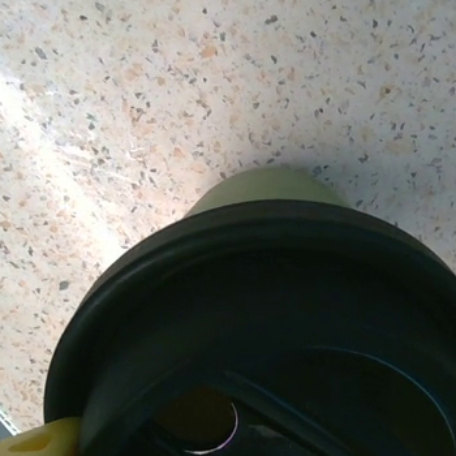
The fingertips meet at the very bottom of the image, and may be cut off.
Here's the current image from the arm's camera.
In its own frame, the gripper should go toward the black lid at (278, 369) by 0.1 inches to the left and 0.8 inches up.
